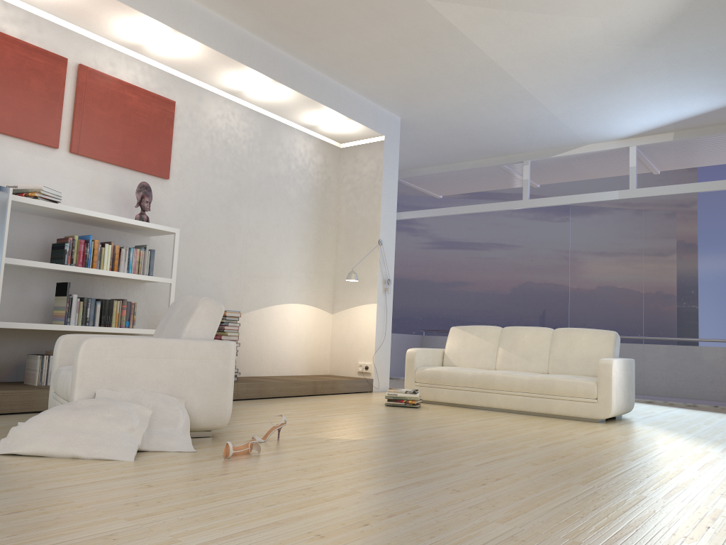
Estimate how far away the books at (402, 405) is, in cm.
620.5
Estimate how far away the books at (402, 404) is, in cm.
620.8
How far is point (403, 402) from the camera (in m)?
6.191
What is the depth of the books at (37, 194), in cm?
495.0
